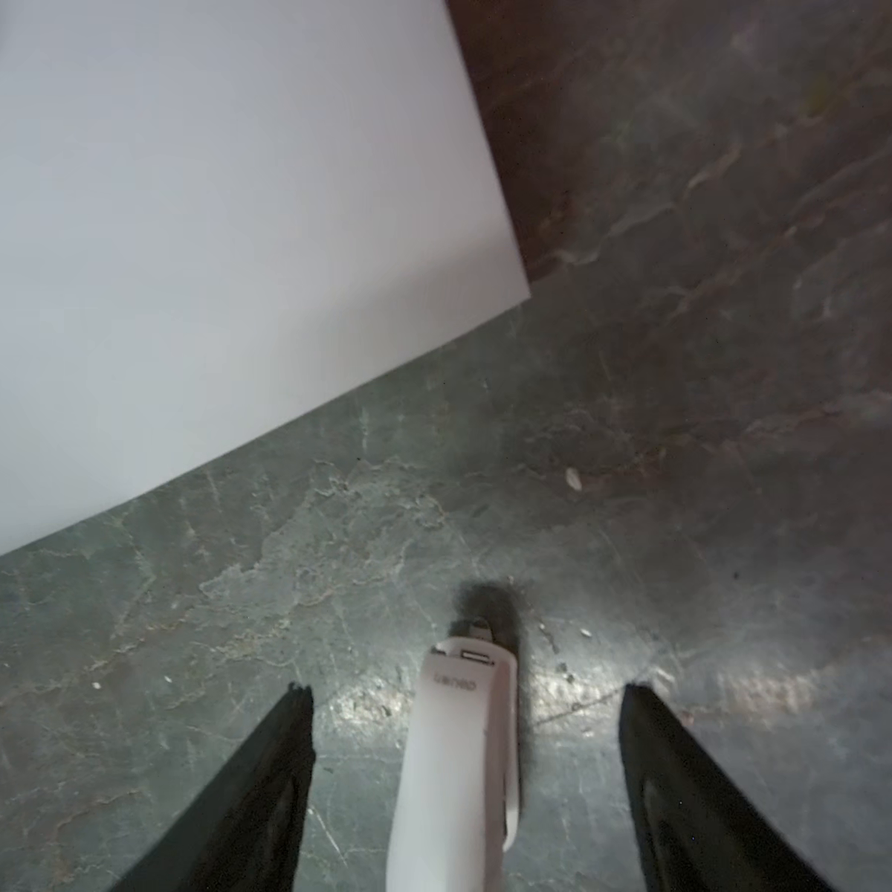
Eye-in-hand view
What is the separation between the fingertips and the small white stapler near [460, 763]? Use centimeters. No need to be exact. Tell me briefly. The separation between the fingertips and the small white stapler near [460, 763] measures 3 cm.
